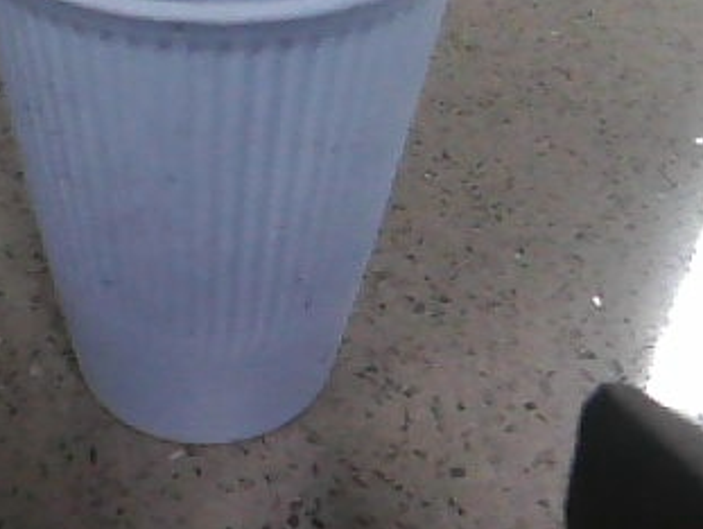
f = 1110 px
depth from camera for the spot at x=157, y=299
Measure in metres. Answer: Its depth is about 0.189 meters.
What distance separates the spot at x=383, y=59 from the camera in metres? Answer: Close to 0.160 meters.
distance from camera to the spot at x=59, y=426 in metres? Answer: Roughly 0.222 meters.
Depth of the spot at x=697, y=21 from the viewer in metres? Answer: 0.369 meters from the camera.
